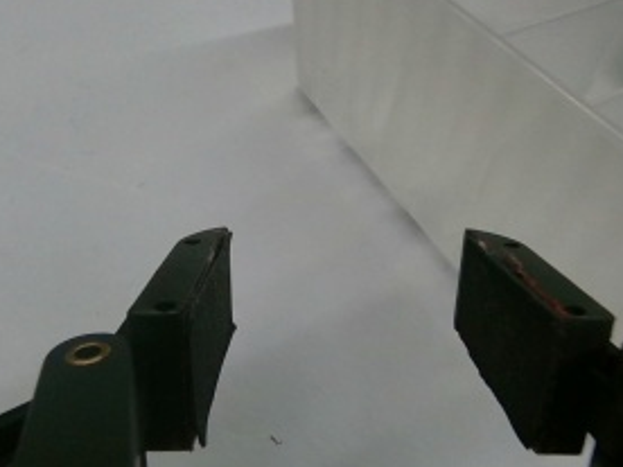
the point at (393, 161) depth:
20 centimeters
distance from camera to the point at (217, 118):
24 centimeters
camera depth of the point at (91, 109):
24 centimeters
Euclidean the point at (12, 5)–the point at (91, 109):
11 centimeters
